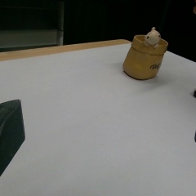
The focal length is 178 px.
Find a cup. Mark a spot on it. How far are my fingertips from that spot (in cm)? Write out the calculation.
Where the fingertips would meet: at (106, 110), depth: about 11.4 cm
Cup: at (144, 61), depth: about 35.9 cm
Forward = object depth - fingertip depth = 35.9 - 11.4 = 24.5 cm
Right of the fingertips: about 9.8 cm
Down from the fingertips: about -8.2 cm
Total distance = sqrt(forward^2 + right^2 + down^2) = sqrt(24.5^2 + 9.8^2 + (-8.2)^2) = 27.6 cm
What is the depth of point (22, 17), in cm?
153.7
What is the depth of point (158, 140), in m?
0.243
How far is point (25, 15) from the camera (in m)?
1.540
